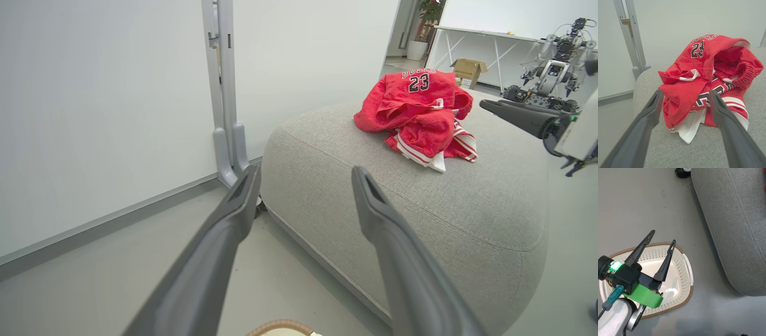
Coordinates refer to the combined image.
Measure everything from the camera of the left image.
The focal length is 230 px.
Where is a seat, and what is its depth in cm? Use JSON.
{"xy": [420, 219], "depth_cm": 33.8}
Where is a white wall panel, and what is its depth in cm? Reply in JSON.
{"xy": [92, 116], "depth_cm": 47.3}
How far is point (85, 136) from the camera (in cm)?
47.7
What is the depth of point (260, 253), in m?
0.614
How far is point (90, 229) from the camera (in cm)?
61.3
